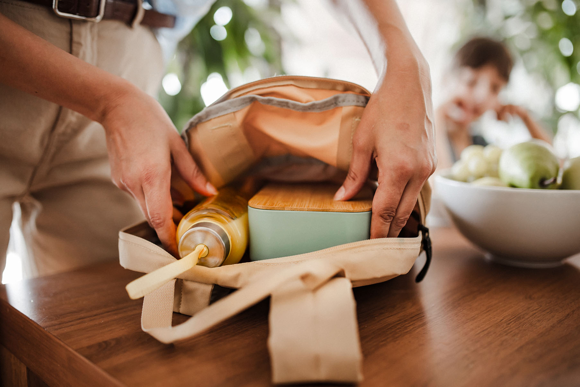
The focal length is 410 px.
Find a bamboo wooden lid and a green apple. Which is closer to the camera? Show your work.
Bamboo wooden lid: at (310, 198), depth ≈ 44.4 cm
Green apple: at (529, 166), depth ≈ 53.0 cm
Compare the depths: 44.4 < 53.0
Closer to the camera: bamboo wooden lid
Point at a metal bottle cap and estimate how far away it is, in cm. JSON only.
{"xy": [207, 239], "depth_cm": 38.6}
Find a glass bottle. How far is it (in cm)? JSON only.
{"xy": [215, 229], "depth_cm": 38.7}
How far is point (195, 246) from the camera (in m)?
0.386
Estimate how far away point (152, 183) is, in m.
0.419
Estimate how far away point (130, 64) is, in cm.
64.8
